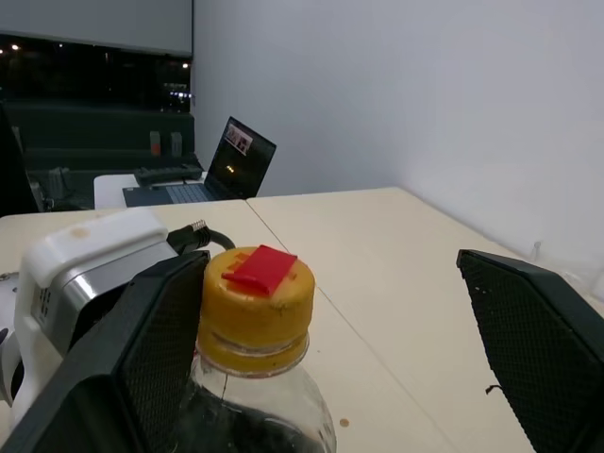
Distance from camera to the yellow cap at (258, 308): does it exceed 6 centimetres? yes
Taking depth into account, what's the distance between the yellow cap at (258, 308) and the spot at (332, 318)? 36.7 centimetres
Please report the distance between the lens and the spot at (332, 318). 43.7 centimetres
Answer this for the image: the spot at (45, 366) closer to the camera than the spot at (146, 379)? no
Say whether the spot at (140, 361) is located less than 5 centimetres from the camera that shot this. no
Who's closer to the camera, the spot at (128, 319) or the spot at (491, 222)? the spot at (128, 319)
